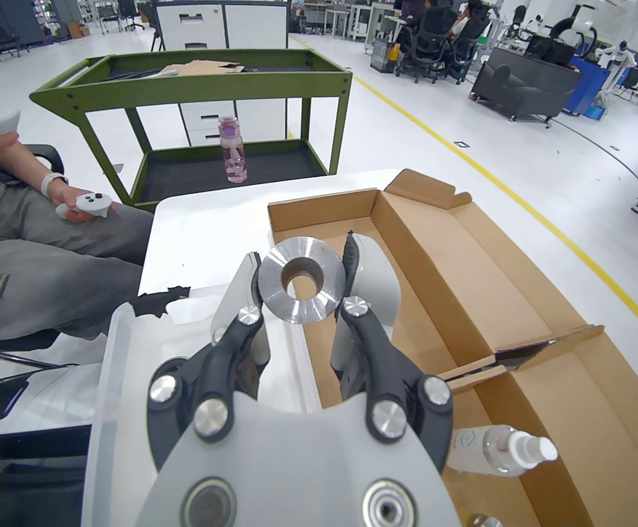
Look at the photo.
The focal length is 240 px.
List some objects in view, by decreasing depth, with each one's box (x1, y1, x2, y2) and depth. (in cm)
black office chair: [97, 4, 122, 34], 387.8 cm
black office chair: [119, 0, 145, 31], 374.3 cm
cardboard box: [67, 22, 84, 39], 373.2 cm
black office chair: [444, 15, 490, 85], 329.6 cm
black office chair: [395, 7, 457, 84], 319.3 cm
white drawer cabinet: [157, 0, 289, 146], 129.7 cm
pink water bottle: [218, 116, 247, 183], 76.8 cm
green utility cart: [30, 49, 352, 211], 45.0 cm

